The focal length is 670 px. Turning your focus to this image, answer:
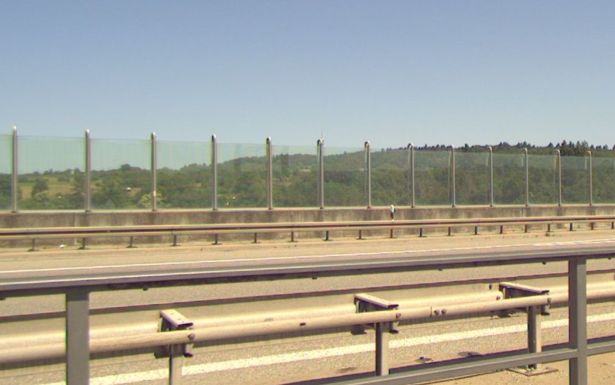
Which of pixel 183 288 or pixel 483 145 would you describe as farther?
pixel 483 145

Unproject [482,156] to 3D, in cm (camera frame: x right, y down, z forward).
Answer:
(764, -151, 2838)

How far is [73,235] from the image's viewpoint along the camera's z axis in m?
22.1

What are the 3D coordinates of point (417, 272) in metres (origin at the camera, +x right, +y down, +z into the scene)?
(2.09, 1.46, 12.52)

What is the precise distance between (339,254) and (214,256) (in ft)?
10.2

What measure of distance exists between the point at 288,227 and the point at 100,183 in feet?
21.0

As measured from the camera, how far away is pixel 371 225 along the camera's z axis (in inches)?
1025

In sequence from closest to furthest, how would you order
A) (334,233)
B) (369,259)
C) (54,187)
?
(369,259) → (54,187) → (334,233)

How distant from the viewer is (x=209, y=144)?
23815 millimetres

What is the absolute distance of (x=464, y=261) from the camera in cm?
1428

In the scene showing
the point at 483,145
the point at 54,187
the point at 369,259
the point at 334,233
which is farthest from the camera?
the point at 483,145

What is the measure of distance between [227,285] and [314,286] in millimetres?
1457

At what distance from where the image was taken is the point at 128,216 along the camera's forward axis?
22.7 m

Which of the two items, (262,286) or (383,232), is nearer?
(262,286)

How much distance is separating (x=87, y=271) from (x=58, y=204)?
904 cm

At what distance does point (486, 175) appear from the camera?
2828 cm

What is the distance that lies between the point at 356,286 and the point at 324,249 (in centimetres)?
846

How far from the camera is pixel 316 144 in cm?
2552

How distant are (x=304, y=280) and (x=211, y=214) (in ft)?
40.3

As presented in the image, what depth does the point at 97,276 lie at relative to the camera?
13.1 meters

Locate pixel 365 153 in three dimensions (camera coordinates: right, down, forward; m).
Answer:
(2.28, -1.46, 26.02)

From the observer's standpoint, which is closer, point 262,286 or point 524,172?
point 262,286

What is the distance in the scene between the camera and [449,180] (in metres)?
27.8
